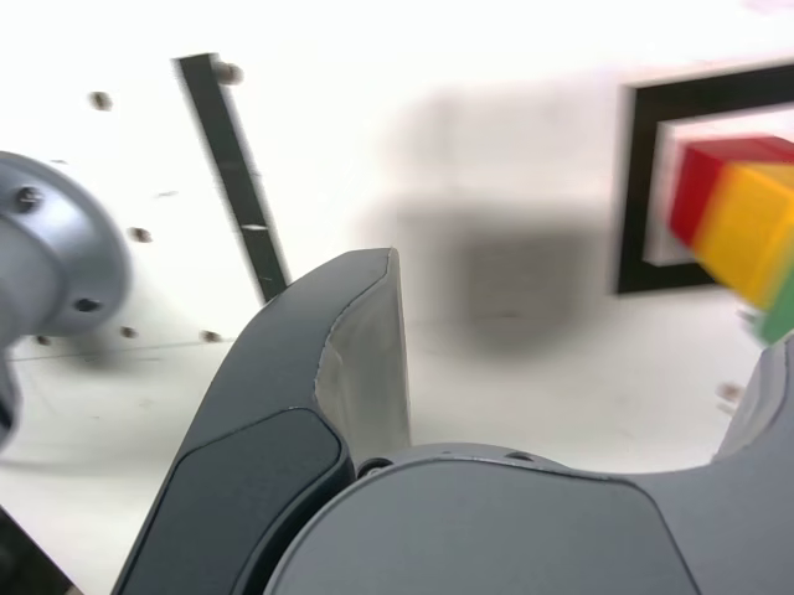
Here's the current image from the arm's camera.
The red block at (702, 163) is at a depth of 20.0 cm.
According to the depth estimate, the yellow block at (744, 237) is 17.5 cm from the camera.
